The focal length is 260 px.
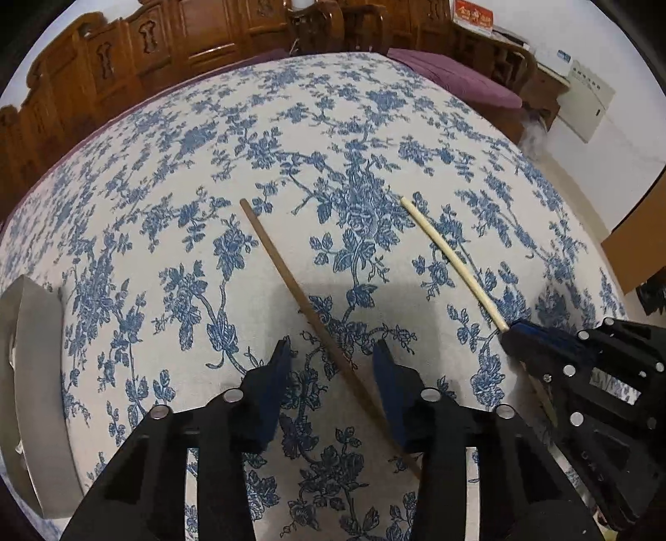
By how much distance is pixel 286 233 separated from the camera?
0.530ft

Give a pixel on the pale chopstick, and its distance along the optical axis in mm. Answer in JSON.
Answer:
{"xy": [451, 256], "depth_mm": 152}

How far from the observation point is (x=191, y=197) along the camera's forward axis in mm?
180

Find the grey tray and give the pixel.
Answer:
(37, 395)

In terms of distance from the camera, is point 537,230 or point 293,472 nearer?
point 293,472

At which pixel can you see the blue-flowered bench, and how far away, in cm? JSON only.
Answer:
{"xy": [291, 137], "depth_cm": 21.2}

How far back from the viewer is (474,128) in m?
0.238

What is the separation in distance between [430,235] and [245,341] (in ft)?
0.435

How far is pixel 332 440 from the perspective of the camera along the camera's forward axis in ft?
0.359

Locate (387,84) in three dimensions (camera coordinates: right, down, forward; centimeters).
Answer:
(8.0, -29.0, 28.5)

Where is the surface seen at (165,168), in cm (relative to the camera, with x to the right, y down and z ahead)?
(-17.2, -11.8, 20.3)

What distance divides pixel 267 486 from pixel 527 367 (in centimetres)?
15.0

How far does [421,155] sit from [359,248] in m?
0.121

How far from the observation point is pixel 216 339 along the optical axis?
0.431 feet

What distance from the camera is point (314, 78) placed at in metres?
0.294

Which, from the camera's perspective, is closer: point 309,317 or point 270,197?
point 309,317

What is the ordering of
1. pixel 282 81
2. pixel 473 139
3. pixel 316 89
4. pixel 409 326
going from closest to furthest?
1. pixel 409 326
2. pixel 473 139
3. pixel 316 89
4. pixel 282 81

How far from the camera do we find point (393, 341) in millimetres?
132

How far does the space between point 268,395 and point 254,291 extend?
0.244ft

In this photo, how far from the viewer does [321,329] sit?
0.441 feet

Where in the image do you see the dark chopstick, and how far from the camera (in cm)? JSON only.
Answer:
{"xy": [291, 287], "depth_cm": 14.5}
